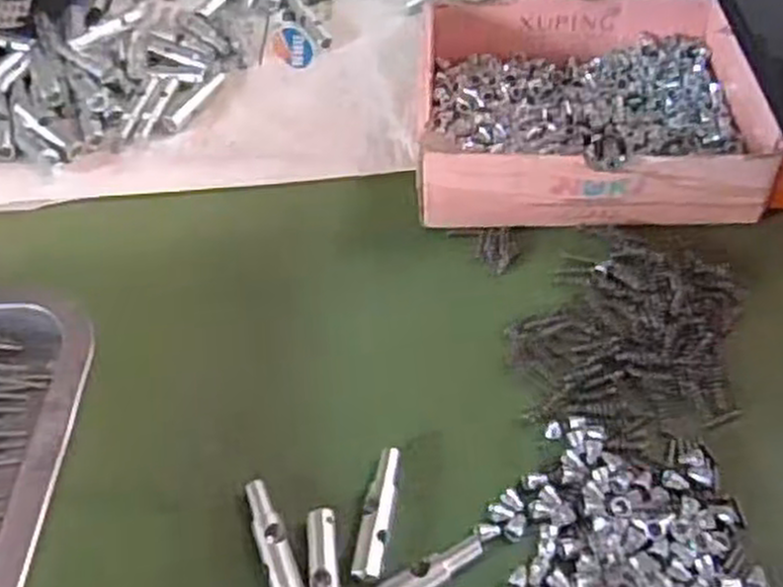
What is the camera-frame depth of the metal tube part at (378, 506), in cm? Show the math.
Opposite edges: (392, 447), (363, 582)
Actual size parallel to the image plane ≈ 5.5 cm
Size in the image = √((392 - 363)² + (582 - 447)²) = 138 px
Focal length ≈ 790 px
Depth = focal length × actual size / size in the image = 790 × 5.5 / 138 = 31.5 cm
